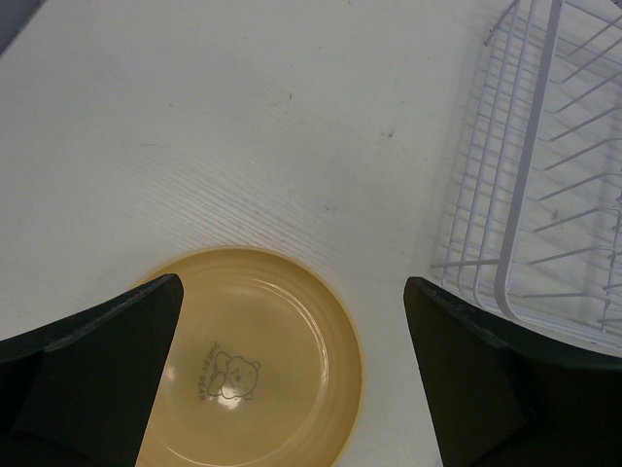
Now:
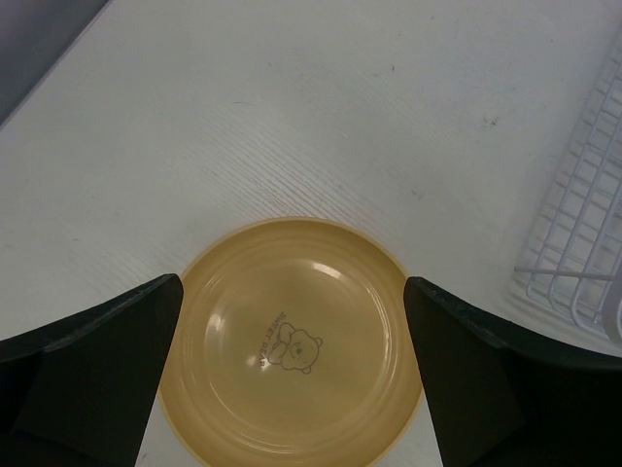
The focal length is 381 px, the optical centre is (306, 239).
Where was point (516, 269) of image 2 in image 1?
[432, 265]
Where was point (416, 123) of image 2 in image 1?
[319, 143]
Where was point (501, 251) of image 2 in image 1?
[416, 250]
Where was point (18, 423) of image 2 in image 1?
on the gripper
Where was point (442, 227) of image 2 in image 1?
[358, 236]
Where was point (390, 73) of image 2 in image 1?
[288, 101]
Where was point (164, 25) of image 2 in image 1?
[58, 77]
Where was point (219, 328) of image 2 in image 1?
hidden
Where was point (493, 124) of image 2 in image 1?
[389, 136]
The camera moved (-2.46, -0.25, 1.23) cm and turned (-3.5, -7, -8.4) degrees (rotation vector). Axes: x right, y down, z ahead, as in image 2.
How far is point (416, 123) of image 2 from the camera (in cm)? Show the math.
In image 1: (319, 143)
Lens distortion: small
Without the rotation = (319, 143) rotated by (3.5, 7, 8.4) degrees = (383, 123)
Parallax in x = 383 - 416 = -33 px
Pixels from centre = 383 - 306 = 77 px
Depth = (focal length * move right - pixels from centre * move ahead) / parallax = (381 * (-2.46) - 77 * 1.23) / (-33) = (-937.26 - 94.71) / (-33) = -1031.97 / (-33) = 31.3 cm
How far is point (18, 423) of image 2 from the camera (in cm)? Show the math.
In image 1: it moves with the camera, so can't triangulate
Estimated depth: about 6.7 cm
